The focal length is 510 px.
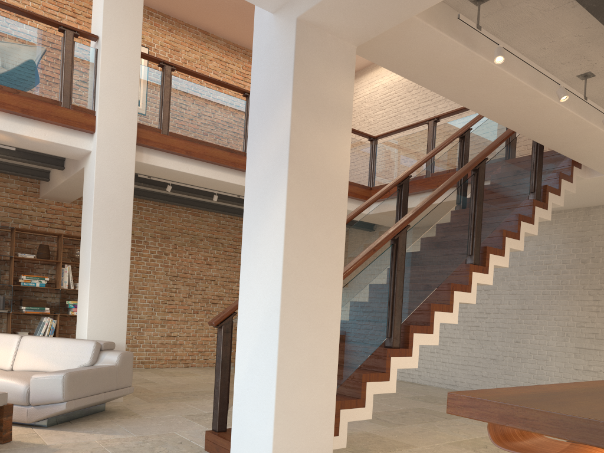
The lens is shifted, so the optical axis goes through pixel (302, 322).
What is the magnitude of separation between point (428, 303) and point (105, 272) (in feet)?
12.0

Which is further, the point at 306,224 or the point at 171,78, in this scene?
the point at 171,78

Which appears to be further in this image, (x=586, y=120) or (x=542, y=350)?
(x=542, y=350)

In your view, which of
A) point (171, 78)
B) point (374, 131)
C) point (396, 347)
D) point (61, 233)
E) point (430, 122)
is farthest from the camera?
point (374, 131)

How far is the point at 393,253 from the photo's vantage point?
4031 mm

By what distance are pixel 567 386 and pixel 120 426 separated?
3977 millimetres

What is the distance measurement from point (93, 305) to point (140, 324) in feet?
11.4

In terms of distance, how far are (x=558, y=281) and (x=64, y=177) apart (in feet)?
23.0

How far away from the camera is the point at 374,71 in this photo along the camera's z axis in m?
10.6

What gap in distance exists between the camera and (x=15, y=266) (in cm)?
797

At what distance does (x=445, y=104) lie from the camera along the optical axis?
9148 millimetres

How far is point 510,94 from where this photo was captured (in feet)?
12.5

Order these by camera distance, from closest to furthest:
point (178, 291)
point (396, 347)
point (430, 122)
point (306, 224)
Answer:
point (306, 224)
point (396, 347)
point (430, 122)
point (178, 291)

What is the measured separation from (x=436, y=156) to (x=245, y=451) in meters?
5.94

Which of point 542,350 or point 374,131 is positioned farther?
point 374,131

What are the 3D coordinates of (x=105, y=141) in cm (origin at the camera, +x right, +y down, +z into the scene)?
(-221, -204, 578)

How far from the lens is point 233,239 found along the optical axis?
33.8 feet

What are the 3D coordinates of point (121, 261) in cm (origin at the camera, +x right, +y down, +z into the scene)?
(-209, -70, 595)

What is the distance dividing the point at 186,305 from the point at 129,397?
360cm

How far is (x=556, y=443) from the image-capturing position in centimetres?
215

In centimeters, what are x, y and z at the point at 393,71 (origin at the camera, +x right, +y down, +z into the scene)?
(63, -174, 356)

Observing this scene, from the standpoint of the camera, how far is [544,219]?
5355 millimetres

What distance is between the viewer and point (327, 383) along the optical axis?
3030mm
